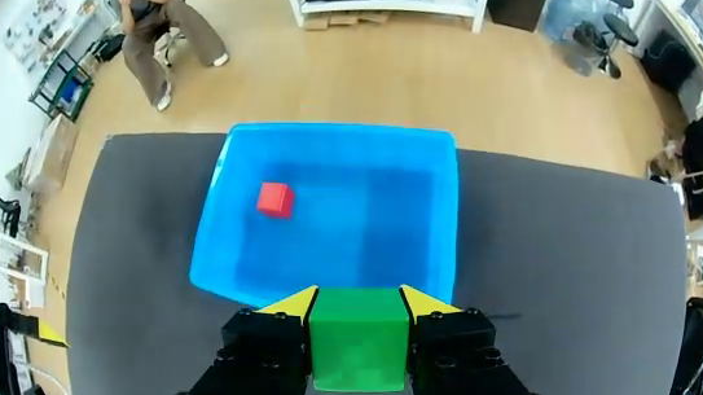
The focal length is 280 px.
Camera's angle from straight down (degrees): 21
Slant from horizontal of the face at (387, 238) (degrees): 1
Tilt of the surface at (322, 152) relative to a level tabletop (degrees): 82
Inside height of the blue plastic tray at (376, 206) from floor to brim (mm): 70
